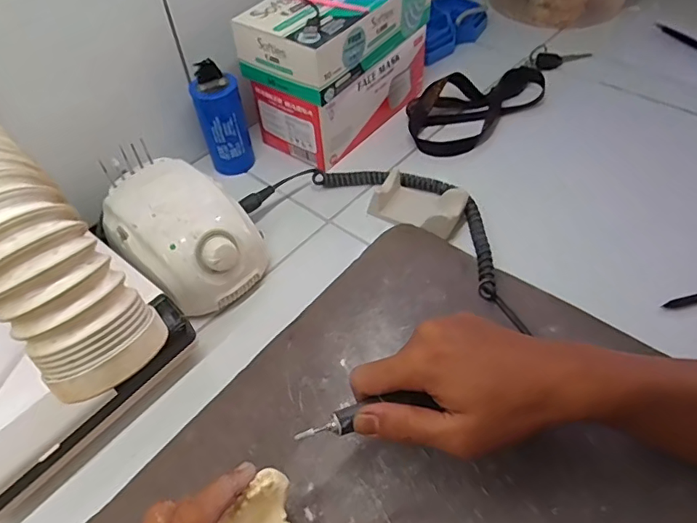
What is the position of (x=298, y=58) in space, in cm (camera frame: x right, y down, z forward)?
(-4.8, -19.3, 48.9)

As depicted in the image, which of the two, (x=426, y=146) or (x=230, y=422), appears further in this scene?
(x=426, y=146)

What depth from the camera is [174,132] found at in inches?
21.88

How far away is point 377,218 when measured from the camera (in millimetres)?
534

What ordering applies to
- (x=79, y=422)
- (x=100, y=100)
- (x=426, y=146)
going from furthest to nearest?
(x=426, y=146) → (x=100, y=100) → (x=79, y=422)

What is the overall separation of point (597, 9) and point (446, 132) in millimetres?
408

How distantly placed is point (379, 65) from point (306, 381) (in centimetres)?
36.2

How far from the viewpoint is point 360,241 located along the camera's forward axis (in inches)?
20.11

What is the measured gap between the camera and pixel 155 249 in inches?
16.75

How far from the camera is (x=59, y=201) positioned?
24.8 centimetres

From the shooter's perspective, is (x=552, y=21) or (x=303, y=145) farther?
(x=552, y=21)

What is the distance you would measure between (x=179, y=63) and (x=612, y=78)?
1.784 ft

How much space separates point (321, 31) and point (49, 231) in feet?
1.15

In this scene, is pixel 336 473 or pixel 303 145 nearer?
pixel 336 473

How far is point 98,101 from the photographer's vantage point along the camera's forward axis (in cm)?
51.2

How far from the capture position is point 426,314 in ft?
1.46

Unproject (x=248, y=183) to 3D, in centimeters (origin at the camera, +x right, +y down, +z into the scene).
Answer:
(-11.4, -8.9, 58.2)

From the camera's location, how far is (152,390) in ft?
1.30

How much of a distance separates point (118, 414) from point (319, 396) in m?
0.15

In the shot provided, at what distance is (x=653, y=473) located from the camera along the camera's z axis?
13.71 inches

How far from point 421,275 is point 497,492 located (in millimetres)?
197

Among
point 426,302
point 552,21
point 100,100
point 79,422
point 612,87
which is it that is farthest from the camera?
point 552,21

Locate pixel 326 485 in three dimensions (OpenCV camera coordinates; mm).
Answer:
(-16, 160, 357)
